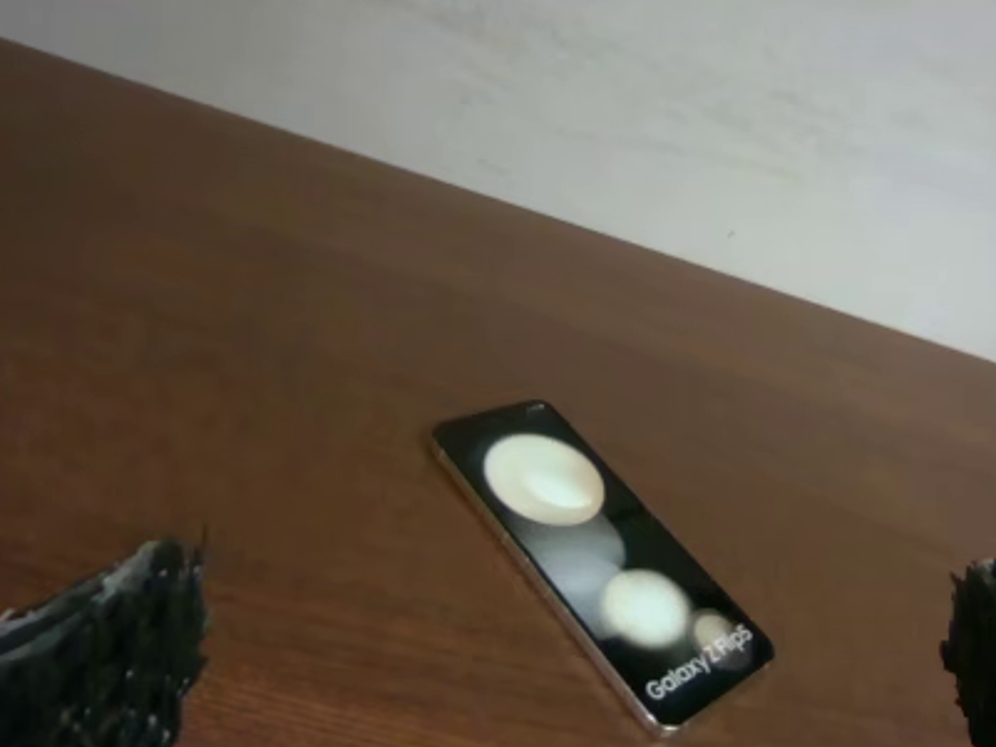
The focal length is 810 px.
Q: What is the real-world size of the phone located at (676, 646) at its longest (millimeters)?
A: approx. 162 millimeters
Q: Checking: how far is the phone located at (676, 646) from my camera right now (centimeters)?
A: approx. 30.8 centimeters
